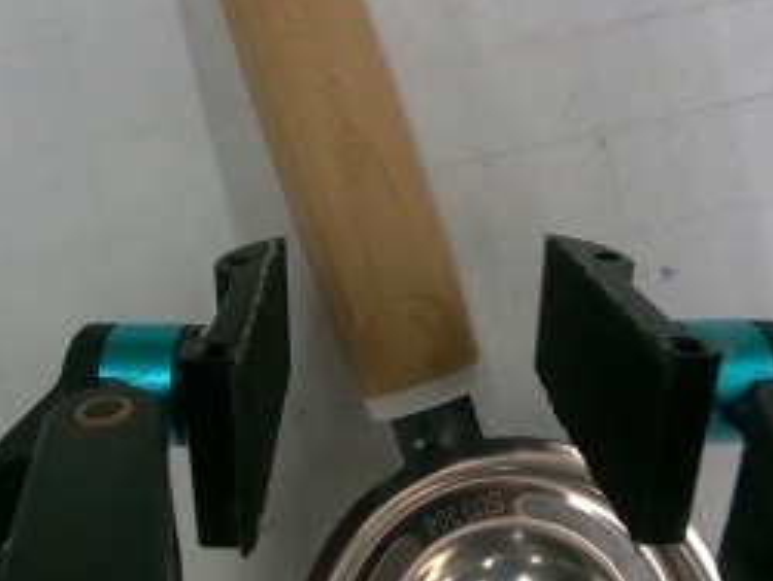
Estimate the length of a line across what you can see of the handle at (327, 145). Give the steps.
Real size ≈ 2.3 cm
Opposite edges: (273, 164), (405, 120)
Apparent size = sqrt((405 - 273)^2 + (164 - 120)^2) = 139 px
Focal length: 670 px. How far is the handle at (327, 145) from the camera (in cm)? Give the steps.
Distance from the camera = focal length * real size / apparent size = 670 * 2.3 / 139 = 11.1 cm
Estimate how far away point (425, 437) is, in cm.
9.5
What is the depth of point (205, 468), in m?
0.071
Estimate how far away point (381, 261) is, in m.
0.105
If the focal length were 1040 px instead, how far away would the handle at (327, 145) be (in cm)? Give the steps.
Distance from the camera = focal length * real size / apparent size = 1040 * 2.3 / 139 = 17.2 cm
